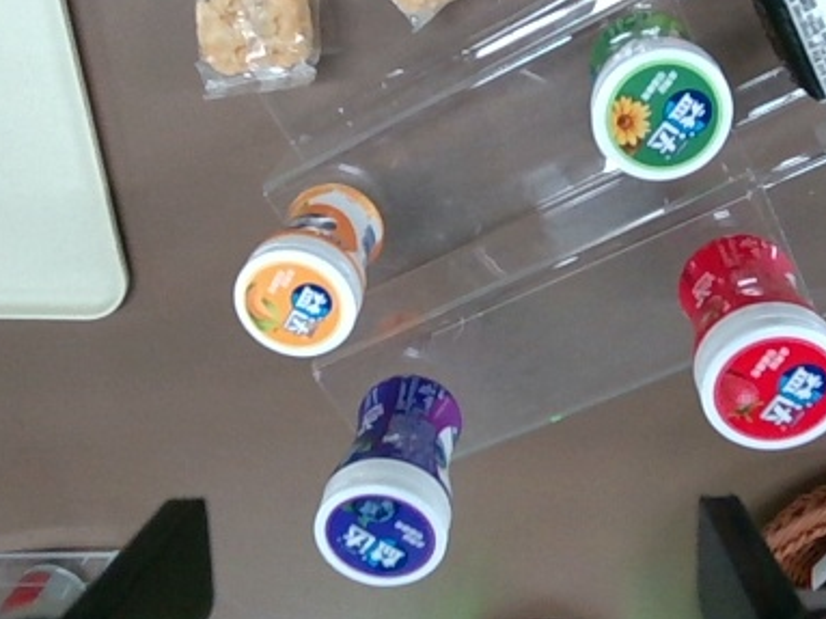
What side-to-side motion aligns the claw with the orange-lidded canister at pixel 303,287 in centimeters? Answer: Best guess: 8.4 centimeters to the left.
What side-to-side motion aligns the claw with the purple-lidded canister at pixel 389,488 in centimeters? Answer: Best guess: 4.1 centimeters to the left.
How far into the scene is the purple-lidded canister at pixel 389,488, counting from the camera in centimeters? Answer: The purple-lidded canister at pixel 389,488 sits about 33.0 centimeters away.
How far in the gripper's pointing direction does the orange-lidded canister at pixel 303,287 lie beyond the fingertips in centimeters? Answer: 21.1 centimeters in the pointing direction.
